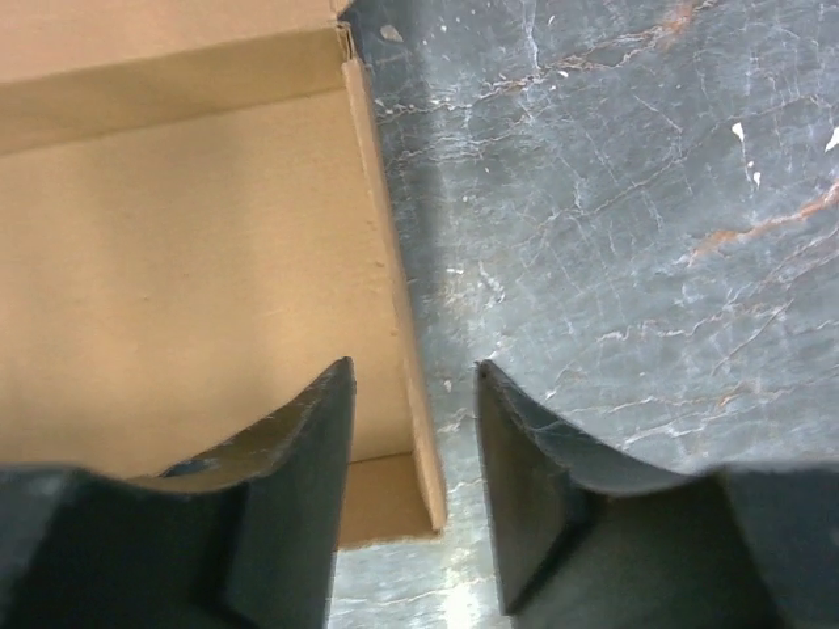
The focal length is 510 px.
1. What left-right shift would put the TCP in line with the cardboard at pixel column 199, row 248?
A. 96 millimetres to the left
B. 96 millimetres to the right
A.
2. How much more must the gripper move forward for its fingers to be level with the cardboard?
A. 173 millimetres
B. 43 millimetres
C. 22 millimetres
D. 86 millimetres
D.
